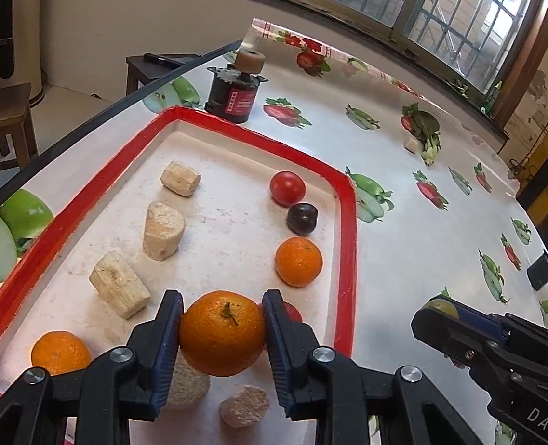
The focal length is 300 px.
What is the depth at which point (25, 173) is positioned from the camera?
0.181 m

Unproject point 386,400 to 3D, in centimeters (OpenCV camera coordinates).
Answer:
(3.5, 5.1, 7.1)

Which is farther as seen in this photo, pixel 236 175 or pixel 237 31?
pixel 237 31

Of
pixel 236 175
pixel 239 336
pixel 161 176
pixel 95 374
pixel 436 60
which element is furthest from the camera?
pixel 436 60

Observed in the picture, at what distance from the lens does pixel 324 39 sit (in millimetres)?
1161

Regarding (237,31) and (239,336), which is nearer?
(239,336)

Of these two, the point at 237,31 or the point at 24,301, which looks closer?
the point at 24,301

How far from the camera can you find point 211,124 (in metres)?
0.294

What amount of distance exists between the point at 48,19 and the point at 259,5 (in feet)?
4.432

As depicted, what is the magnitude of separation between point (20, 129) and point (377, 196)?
38.05 inches

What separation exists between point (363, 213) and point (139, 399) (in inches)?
12.11

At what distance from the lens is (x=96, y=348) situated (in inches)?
5.53

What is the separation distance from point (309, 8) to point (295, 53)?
0.786m

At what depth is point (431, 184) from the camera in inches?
18.61

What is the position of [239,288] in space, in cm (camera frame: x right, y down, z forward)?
(-2.4, 4.7, 20.8)

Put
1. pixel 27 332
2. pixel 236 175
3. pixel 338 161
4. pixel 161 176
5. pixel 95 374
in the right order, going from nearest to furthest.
pixel 95 374 < pixel 27 332 < pixel 161 176 < pixel 236 175 < pixel 338 161

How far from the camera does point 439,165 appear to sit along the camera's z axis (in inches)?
22.09

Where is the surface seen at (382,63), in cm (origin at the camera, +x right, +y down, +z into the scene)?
(53.6, -72.1, 117.7)

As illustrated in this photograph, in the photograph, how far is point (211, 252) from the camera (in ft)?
0.719

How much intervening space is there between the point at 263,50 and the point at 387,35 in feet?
3.256

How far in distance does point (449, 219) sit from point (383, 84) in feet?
1.122

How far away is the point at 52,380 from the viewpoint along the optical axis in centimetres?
6.1

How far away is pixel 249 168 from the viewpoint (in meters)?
0.302
